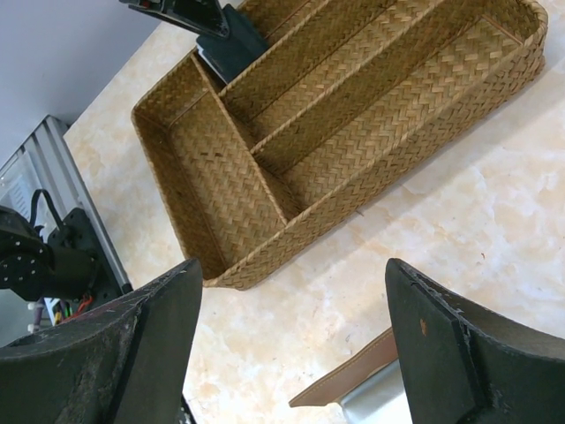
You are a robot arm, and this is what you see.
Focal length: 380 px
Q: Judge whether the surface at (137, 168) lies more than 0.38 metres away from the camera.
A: Yes
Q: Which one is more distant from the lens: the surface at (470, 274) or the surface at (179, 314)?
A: surface at (470, 274)
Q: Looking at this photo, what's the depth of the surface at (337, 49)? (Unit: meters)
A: 0.411
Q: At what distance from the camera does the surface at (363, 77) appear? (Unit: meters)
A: 0.339
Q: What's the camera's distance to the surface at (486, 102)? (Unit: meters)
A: 0.299
